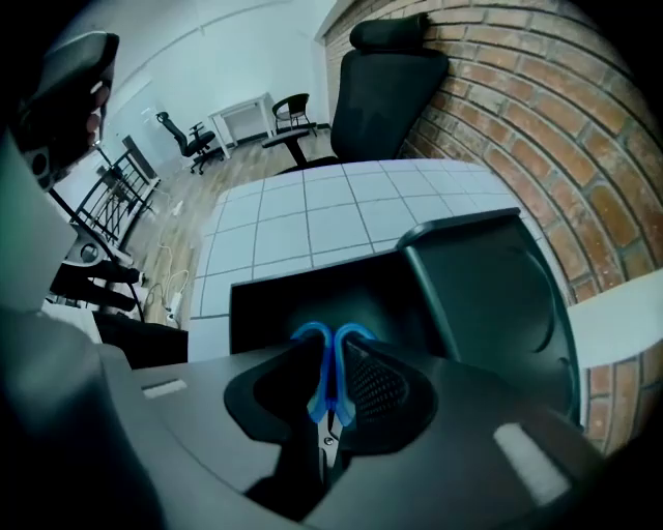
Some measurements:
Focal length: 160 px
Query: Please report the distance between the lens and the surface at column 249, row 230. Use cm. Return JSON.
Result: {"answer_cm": 19.0}
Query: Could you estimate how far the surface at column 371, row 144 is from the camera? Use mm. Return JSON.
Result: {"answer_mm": 528}
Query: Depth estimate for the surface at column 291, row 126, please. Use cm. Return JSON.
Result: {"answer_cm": 193.6}
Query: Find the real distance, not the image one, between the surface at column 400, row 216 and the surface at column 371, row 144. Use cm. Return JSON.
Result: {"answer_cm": 53.6}
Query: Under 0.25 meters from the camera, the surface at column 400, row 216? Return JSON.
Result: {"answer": true}
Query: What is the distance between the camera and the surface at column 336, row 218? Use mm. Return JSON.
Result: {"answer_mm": 189}
